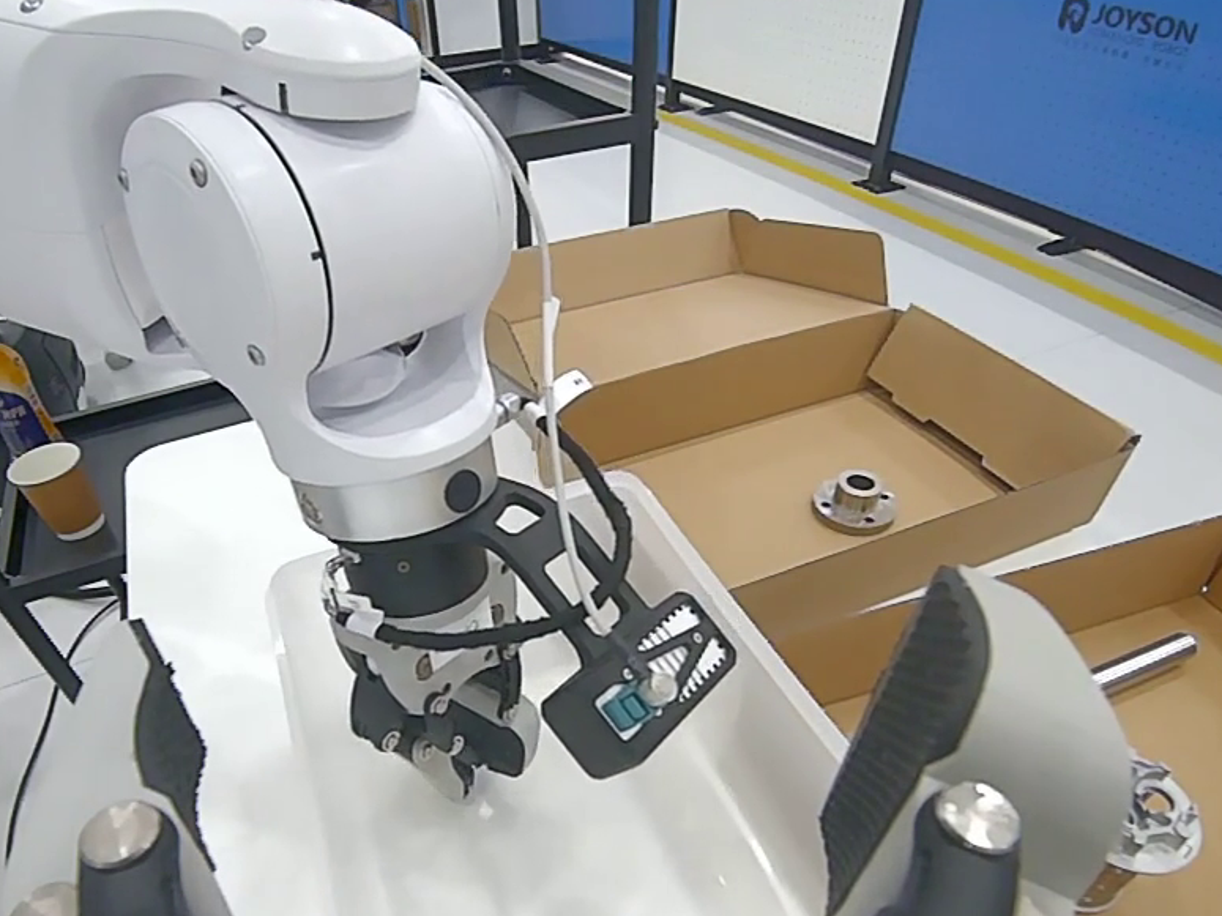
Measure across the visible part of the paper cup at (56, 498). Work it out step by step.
Actual span ≈ 11.7 cm
Edges: (36, 446), (73, 540)
Span in the image = √((73 - 36)² + (540 - 446)²) = 101 px
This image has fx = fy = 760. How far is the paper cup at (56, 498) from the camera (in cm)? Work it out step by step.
Depth = focal length · actual span / span in the image = 760 · 11.7 / 101 = 88.0 cm
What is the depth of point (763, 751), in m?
0.329
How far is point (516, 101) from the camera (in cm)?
80.8
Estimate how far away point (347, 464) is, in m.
0.243
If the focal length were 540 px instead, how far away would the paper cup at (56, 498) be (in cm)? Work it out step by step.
Depth = focal length · actual span / span in the image = 540 · 11.7 / 101 = 62.6 cm
